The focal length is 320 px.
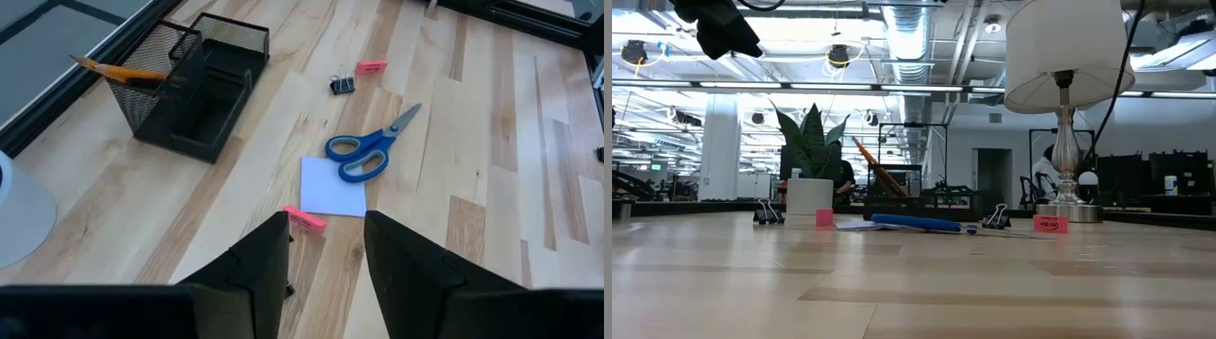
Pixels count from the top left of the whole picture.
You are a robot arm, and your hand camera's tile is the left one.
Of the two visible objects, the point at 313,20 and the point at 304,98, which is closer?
the point at 304,98

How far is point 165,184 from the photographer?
1.169 feet

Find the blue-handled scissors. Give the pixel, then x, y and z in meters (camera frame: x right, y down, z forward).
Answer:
(371, 148), at (0.089, -0.027, 0.410)

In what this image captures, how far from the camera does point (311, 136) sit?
1.380 ft

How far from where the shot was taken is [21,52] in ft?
5.012

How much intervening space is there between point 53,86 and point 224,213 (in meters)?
0.268

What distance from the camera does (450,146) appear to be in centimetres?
44.6

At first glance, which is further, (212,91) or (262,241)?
(212,91)

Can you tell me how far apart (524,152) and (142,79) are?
509mm

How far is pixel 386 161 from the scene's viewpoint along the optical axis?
397 millimetres

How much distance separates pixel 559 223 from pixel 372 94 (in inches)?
11.72

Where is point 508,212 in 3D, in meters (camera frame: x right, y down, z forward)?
(0.261, 0.054, 0.401)

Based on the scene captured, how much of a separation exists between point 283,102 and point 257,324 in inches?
15.90

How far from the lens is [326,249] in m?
0.342

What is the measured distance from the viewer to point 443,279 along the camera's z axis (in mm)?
61

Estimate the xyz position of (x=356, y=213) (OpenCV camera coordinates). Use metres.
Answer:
(0.063, 0.051, 0.368)

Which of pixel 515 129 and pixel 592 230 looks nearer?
pixel 592 230

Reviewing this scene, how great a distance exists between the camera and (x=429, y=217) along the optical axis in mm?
381
